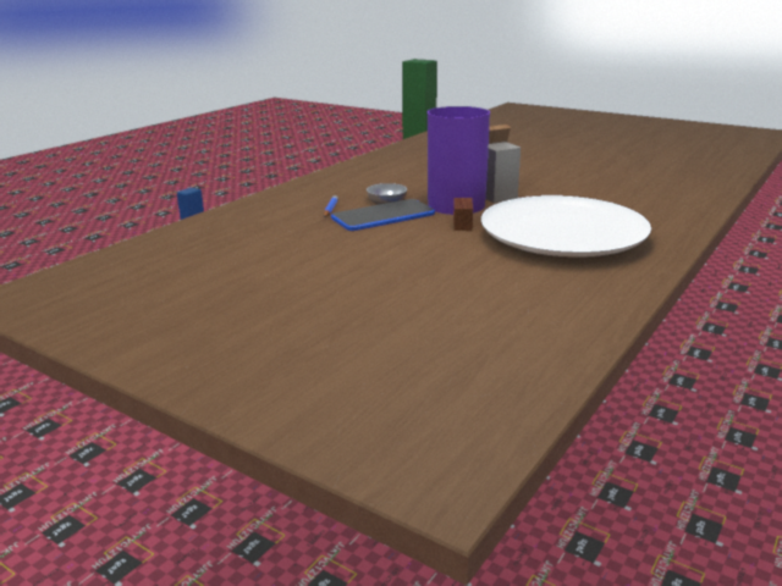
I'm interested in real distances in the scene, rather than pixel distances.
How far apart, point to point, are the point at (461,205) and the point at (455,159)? roughly 3.1 inches
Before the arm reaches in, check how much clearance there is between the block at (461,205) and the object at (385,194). roughly 4.2 inches
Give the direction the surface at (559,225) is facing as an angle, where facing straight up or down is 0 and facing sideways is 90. roughly 0 degrees
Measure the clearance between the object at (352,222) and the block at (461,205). roughly 1.3 inches
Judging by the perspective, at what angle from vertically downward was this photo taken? roughly 65 degrees
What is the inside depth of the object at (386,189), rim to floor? roughly 0.6 inches
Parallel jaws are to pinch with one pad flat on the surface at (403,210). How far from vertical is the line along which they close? roughly 2 degrees
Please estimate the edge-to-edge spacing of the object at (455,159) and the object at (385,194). roughly 1.5 inches
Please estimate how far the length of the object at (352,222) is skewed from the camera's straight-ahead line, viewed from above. roughly 62 degrees
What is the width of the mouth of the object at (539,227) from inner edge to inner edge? roughly 8.9 inches
